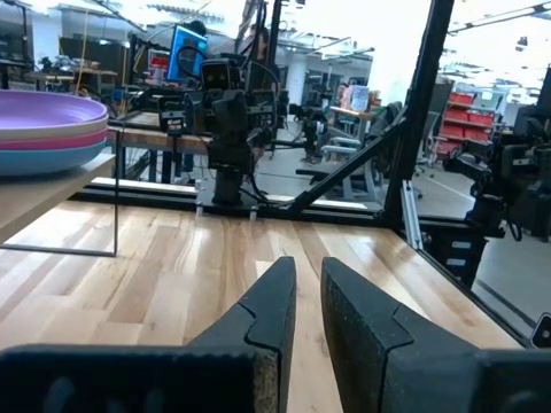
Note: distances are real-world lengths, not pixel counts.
Judging from the image, how far is the spot at x=538, y=359 from the spot at x=495, y=269? Round it. Reply in plain English. The Euclidean distance from the spot at x=538, y=359 to the spot at x=495, y=269 measures 318 cm.
Work out how far the spot at x=413, y=265 is from the camera's viewpoint. Round it. Reply in plain English. The spot at x=413, y=265 appears at a camera distance of 65 cm.
What distance is the spot at x=108, y=379 from the camera at? Round it. Reply in plain English. From the lens, the spot at x=108, y=379 is about 3 cm away.
Along the viewing direction, how far away is the spot at x=538, y=359? Round it. Reply in plain English. The distance between the lens and the spot at x=538, y=359 is 4 cm.
Estimate the camera's range to the spot at x=495, y=269. Round it. Reply in plain English. The camera sees the spot at x=495, y=269 at a depth of 274 cm.
How much extra distance from the camera does the spot at x=271, y=103 have compared with the spot at x=198, y=279? Round it. Reply in plain English. The camera's distance to the spot at x=271, y=103 is greater than its distance to the spot at x=198, y=279 by 8 cm.
what depth is the spot at x=35, y=51 at
Round it. Reply in plain English. The spot at x=35, y=51 appears at a camera distance of 417 cm.
